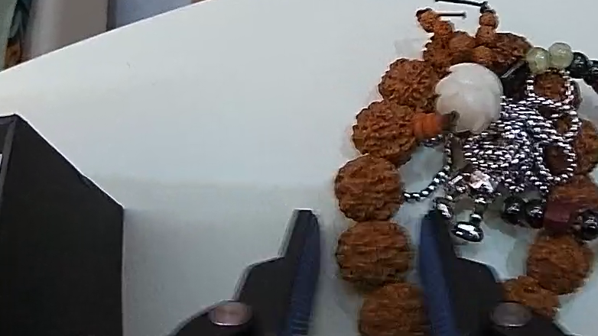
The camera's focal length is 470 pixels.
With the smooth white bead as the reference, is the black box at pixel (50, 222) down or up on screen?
down

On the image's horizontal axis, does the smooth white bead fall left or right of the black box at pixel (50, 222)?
right

